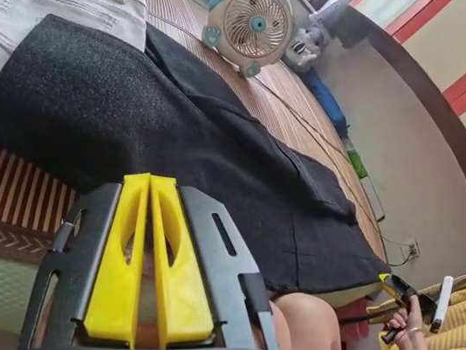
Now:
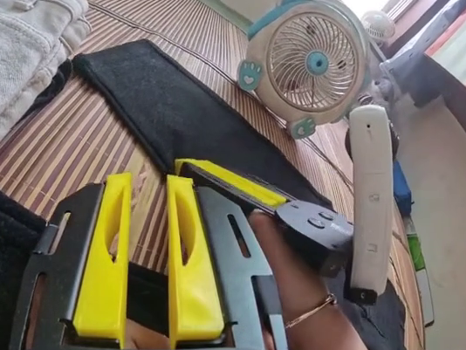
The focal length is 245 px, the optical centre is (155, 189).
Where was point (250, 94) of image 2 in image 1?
[212, 49]
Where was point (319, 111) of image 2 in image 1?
[262, 57]
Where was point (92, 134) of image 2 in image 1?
hidden
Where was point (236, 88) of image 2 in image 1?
[202, 45]
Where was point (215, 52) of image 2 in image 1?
[182, 20]
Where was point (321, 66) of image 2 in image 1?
[261, 26]
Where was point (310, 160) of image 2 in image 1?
[259, 91]
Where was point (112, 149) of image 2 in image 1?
hidden
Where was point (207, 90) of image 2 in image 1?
[188, 48]
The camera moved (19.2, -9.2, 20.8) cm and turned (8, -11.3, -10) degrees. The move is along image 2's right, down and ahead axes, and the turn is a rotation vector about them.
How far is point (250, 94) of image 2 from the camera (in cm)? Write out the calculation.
In image 1: (212, 49)
Lens distortion: too large to triangulate
Estimated depth: about 60.4 cm
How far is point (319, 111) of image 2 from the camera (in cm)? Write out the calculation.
In image 1: (262, 57)
Lens distortion: too large to triangulate
Estimated depth: about 53.7 cm
